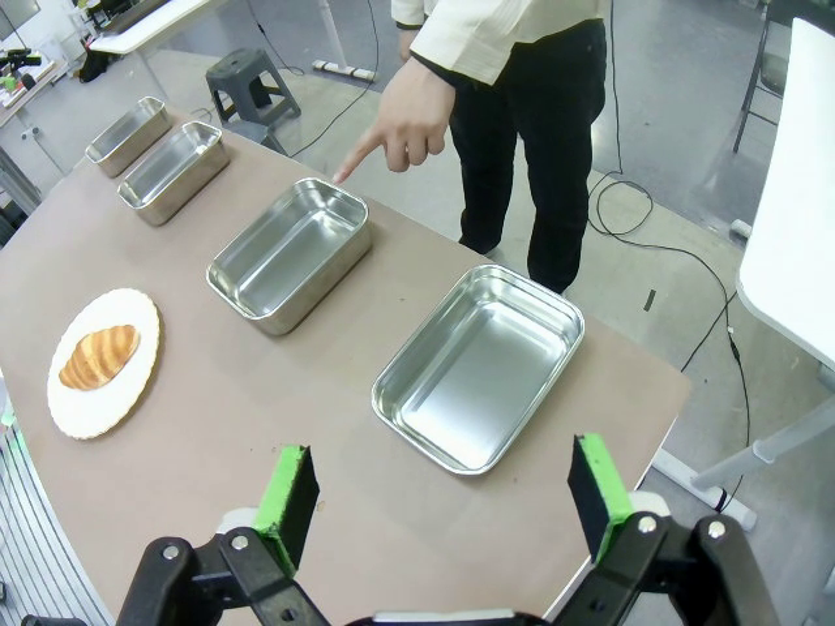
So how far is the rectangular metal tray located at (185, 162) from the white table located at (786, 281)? 0.93 metres
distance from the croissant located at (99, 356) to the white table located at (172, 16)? 1.61 metres
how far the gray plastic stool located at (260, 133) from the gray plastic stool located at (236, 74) 0.65 metres
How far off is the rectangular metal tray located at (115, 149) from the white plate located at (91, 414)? 0.53 metres
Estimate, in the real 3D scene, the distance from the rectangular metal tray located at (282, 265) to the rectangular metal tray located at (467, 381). 0.27 metres
